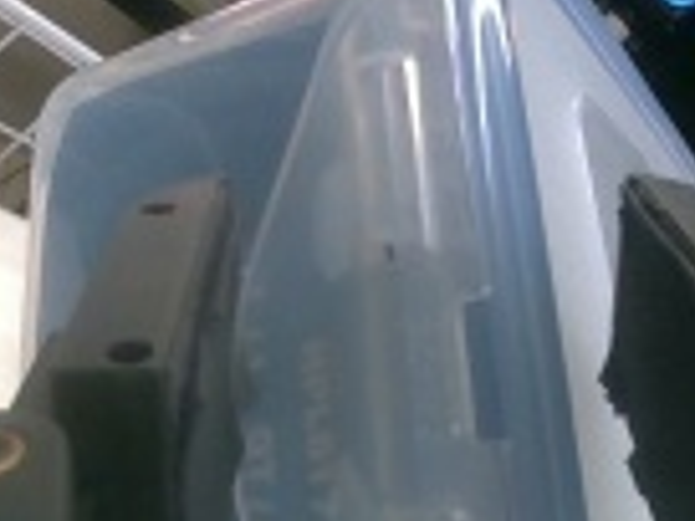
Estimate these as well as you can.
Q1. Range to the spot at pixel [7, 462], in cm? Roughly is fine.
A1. 7 cm

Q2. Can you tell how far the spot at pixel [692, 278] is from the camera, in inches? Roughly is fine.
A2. 4 in

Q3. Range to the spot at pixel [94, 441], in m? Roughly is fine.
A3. 0.08 m

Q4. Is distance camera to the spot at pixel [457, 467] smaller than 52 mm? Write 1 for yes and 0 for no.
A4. 0

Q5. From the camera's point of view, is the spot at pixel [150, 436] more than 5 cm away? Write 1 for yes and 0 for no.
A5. 1

